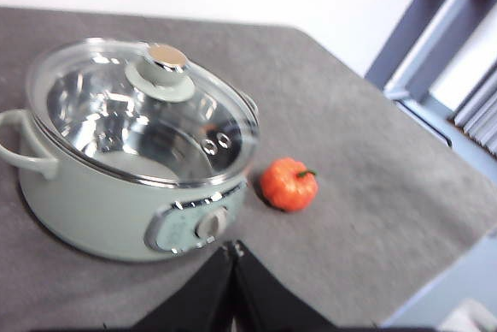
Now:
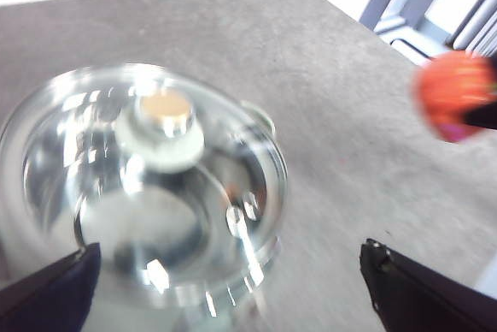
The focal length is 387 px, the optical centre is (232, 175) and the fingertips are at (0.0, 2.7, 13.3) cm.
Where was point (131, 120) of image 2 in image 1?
[139, 67]
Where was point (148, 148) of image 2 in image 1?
[149, 85]
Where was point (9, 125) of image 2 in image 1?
[44, 60]
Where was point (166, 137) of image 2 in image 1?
[165, 71]
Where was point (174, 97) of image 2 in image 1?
[173, 51]
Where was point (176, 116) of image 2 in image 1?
[173, 64]
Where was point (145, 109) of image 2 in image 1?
[151, 55]
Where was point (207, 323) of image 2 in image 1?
[175, 217]
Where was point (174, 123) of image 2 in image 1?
[172, 65]
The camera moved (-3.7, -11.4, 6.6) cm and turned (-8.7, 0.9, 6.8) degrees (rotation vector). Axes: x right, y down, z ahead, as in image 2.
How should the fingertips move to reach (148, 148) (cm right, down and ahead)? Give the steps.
Same point in image 1: (149, 85)
Lens distortion: small
Corrected for the turn = (149, 85) rotated by (8.7, -0.9, -6.8) degrees = (124, 32)
Parallax in y = 32 - 148 = -116 px
Pixels from centre = 32 - 175 = -143 px
Depth = (focal length · move down - pixels from centre · move ahead) / parallax = (387 · (-11.4) - (-143) · 6.6) / (-116) = (-4411.8 - (-943.8)) / (-116) = -3468 / (-116) = 29.9 cm
Right of the camera = (x - centre x) · depth / focal length = (148 - 232) · 29.9 / 387 = -6.5 cm
Down from the camera = (y - centre y) · depth / focal length = (148 - 175) · 29.9 / 387 = -2.1 cm
From the fingertips = (right, down, depth) - fingertips = (-6.5, -2.1, 29.9) - (0.0, 2.7, 13.3) = (-6.5, -4.8, 16.6) cm
Between the fingers? no
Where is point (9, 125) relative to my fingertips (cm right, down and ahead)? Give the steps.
Same point in image 1: (44, 60)
Lens distortion: small
Corrected for the turn = (44, 60) rotated by (8.7, -0.9, -6.8) degrees = (9, 17)
Parallax in y = 17 - 125 = -108 px
Pixels from centre = 17 - 175 = -158 px
Depth = (focal length · move down - pixels from centre · move ahead) / parallax = (387 · (-11.4) - (-158) · 6.6) / (-108) = (-4411.8 - (-1042.8)) / (-108) = -3369 / (-108) = 31.2 cm
Right of the camera ≈ -17.8 cm
Down from the camera ≈ -4.0 cm
From the fingertips = (right, down, depth) - fingertips = (-17.8, -4.0, 31.2) - (0.0, 2.7, 13.3) = (-17.8, -6.7, 17.9) cm
Between the fingers? no
